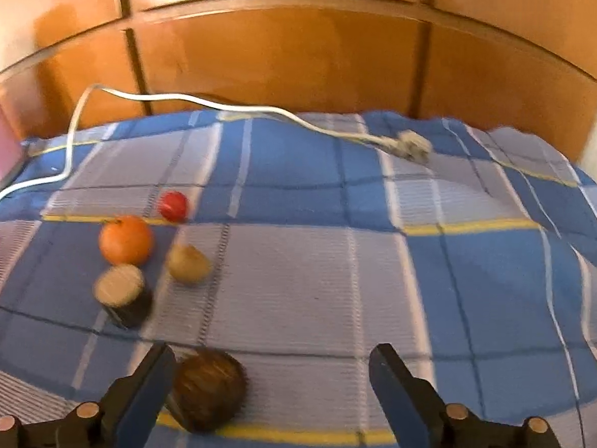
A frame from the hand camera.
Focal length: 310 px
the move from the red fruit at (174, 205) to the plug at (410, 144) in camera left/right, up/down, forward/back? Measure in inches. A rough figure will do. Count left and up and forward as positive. -9, +3, +2
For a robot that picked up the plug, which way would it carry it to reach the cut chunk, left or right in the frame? left
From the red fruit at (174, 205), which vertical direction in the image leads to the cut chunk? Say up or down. down
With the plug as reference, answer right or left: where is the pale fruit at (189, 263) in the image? left
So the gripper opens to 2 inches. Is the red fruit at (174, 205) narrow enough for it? Yes
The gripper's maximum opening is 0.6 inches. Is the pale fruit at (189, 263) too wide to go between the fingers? Yes
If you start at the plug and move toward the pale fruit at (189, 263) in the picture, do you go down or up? down
